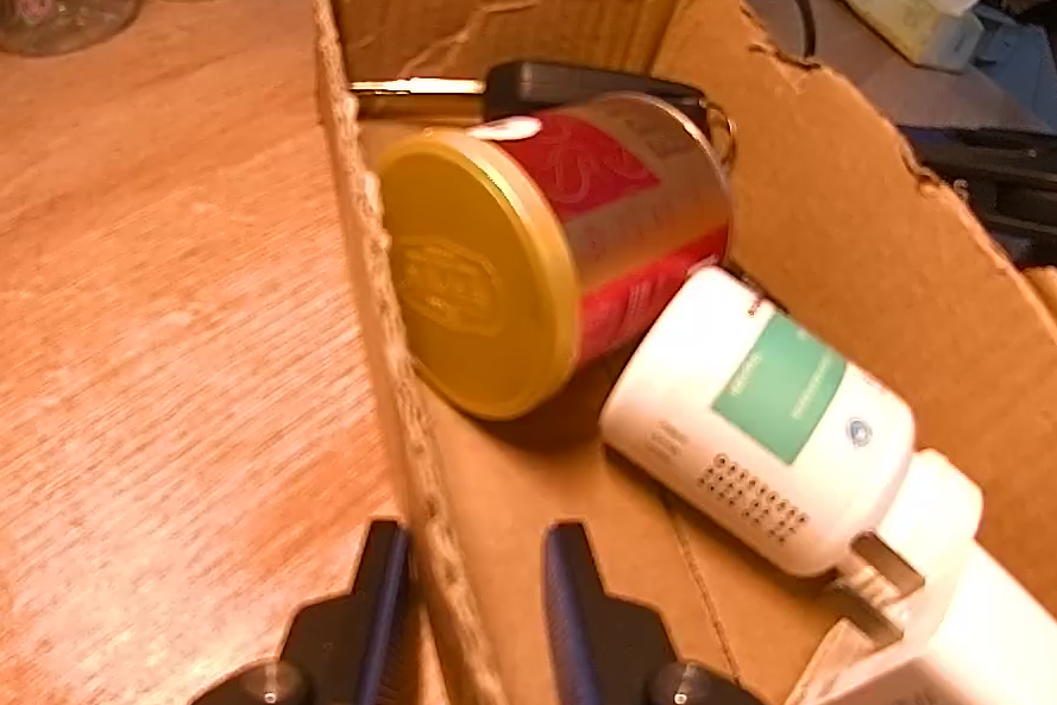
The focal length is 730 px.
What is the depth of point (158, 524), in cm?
12.6
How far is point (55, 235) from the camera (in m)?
0.17
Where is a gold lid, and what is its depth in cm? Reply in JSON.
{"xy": [476, 241], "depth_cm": 12.4}
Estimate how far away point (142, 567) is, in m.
0.12
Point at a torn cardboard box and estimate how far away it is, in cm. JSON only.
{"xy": [873, 252], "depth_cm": 15.7}
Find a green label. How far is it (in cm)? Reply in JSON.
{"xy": [780, 392], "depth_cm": 12.2}
